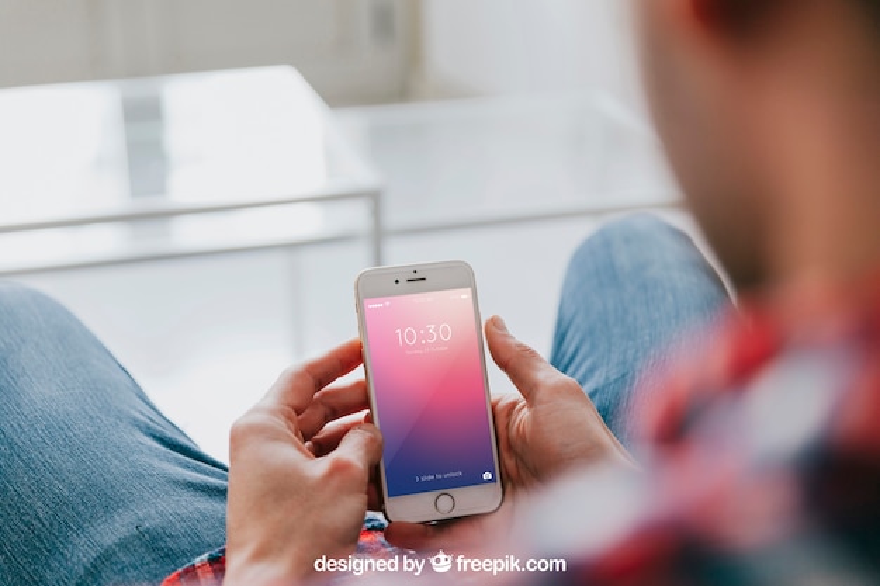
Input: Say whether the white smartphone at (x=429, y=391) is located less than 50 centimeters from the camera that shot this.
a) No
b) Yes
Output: a
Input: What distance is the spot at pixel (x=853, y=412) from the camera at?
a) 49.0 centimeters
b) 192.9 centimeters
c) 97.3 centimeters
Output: a
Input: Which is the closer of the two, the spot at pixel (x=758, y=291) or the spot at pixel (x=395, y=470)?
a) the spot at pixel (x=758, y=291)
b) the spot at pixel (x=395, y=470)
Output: a
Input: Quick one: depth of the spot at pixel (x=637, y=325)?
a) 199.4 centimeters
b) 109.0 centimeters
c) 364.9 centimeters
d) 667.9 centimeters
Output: b
